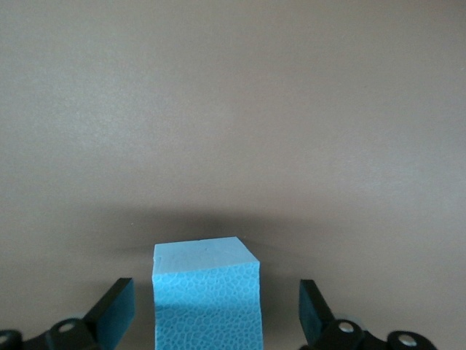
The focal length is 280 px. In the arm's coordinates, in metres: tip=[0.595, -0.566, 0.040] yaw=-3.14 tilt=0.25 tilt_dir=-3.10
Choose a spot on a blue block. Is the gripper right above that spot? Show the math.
Blue block: pixel (205, 291)
Where the gripper would land: (217, 285)
Gap right in the picture ≈ -0.010 m
Gap up in the picture ≈ 0.008 m (measured parallel to the ground, though from here the point appears below the landing spot)
Picture right, in the arm's axes = (cos(yaw), sin(yaw)) = (cos(-3.14), sin(-3.14)) = (-1.000, -0.002)
Picture up, in the arm's axes = (-sin(yaw), cos(yaw)) = (0.002, -1.000)
Move = gap right × picture right + gap up × picture up = -0.010 × (-1.000, -0.002) + 0.008 × (0.002, -1.000) = (0.010, -0.008) m
New position = tip + move = (0.595, -0.566) + (0.010, -0.008) = (0.605, -0.574) m
Length of the move = √(0.010² + (-0.008)²) = 0.013 m
Lined up (within 0.02 m)? 0.013 < 0.02, so yes
